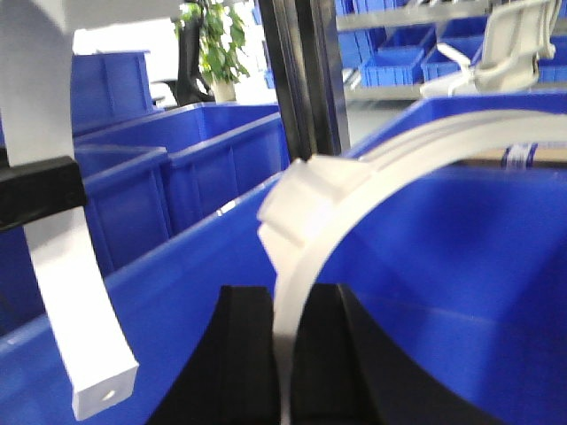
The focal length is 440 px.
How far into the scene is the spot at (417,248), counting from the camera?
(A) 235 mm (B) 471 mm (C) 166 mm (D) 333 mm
(B) 471 mm
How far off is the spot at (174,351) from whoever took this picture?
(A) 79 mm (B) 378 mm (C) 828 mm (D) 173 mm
(B) 378 mm
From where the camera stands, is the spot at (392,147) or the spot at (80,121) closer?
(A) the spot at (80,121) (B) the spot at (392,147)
(B) the spot at (392,147)
